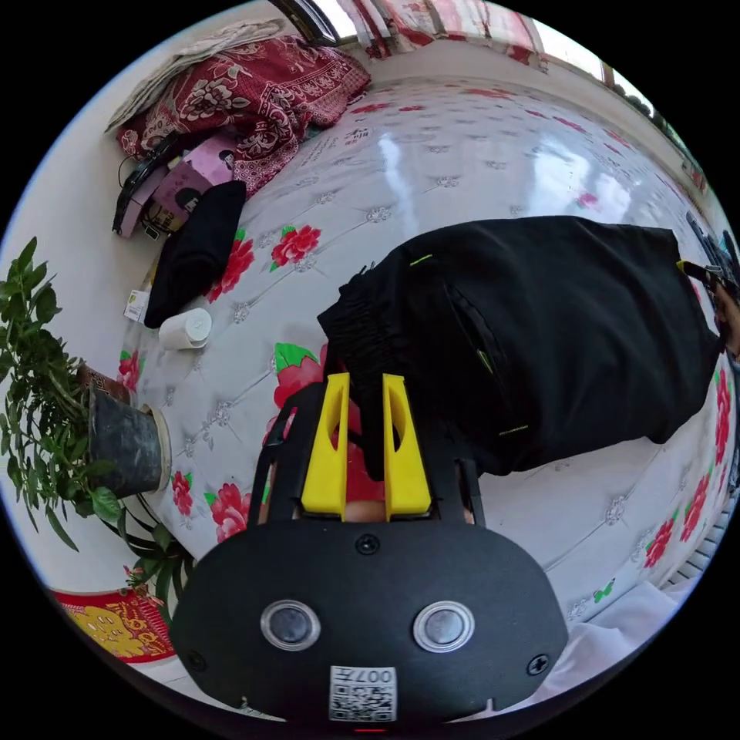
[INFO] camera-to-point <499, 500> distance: 6 inches.
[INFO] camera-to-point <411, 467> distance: 3 inches.
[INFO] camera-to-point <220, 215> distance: 11 inches.
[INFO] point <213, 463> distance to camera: 9 inches.
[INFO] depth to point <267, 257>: 11 inches.
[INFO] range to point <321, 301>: 9 inches.
